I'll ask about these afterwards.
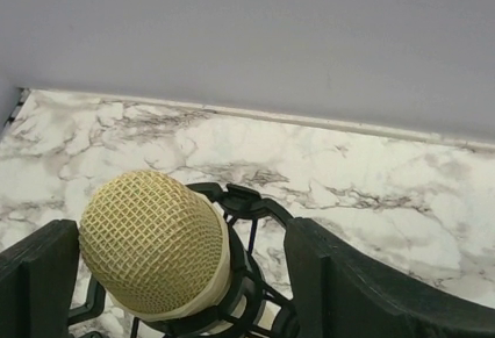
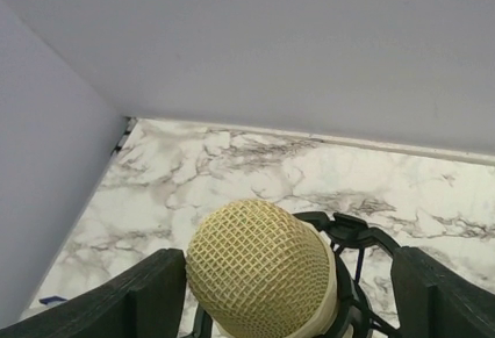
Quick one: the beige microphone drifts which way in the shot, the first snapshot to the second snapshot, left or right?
right

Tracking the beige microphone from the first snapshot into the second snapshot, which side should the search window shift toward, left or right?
right

